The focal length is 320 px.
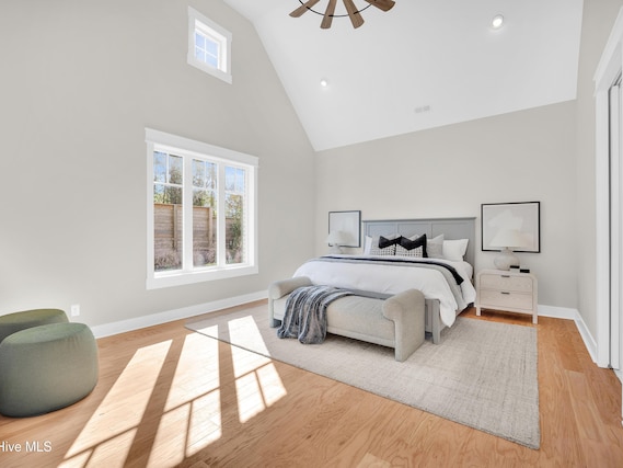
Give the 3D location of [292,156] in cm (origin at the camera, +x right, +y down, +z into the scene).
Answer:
(-35, -144, 584)

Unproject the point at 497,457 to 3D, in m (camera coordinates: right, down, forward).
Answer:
(0.91, 1.10, 1.58)

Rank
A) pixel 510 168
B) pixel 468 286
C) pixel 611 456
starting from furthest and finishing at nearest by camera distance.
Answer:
1. pixel 510 168
2. pixel 468 286
3. pixel 611 456

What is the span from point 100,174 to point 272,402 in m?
2.87

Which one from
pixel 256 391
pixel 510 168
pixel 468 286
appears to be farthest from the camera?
pixel 510 168

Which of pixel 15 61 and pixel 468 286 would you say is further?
pixel 468 286

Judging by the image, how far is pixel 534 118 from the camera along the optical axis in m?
4.32

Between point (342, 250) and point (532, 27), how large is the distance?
403 centimetres

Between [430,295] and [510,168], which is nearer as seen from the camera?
[430,295]

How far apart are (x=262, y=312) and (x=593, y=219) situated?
3.64 metres

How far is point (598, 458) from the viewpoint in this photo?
5.20 feet

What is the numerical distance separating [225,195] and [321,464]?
3796 millimetres

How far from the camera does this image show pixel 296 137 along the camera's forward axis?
5.94 meters

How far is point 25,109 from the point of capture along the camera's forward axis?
2.77m

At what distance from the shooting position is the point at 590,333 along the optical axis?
3.09 meters

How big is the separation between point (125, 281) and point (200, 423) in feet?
7.39

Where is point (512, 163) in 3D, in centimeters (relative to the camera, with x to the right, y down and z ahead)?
(278, -97, 446)

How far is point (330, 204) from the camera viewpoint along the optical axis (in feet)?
20.5

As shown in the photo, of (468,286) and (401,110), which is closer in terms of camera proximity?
(468,286)

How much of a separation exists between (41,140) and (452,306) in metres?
4.21

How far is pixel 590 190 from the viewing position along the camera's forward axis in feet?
10.0

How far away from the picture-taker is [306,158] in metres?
6.19

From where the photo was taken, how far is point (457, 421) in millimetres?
1868
